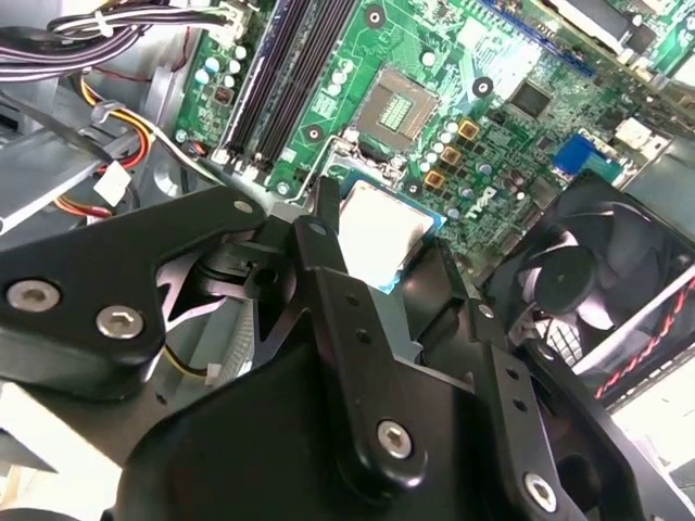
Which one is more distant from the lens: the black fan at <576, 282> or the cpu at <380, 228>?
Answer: black fan
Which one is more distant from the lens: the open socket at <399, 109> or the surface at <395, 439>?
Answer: open socket at <399, 109>
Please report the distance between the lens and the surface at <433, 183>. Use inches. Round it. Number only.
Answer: 11
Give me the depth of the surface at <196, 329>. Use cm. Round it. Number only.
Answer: 31
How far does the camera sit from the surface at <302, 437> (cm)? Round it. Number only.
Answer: 6
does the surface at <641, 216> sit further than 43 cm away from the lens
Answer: no
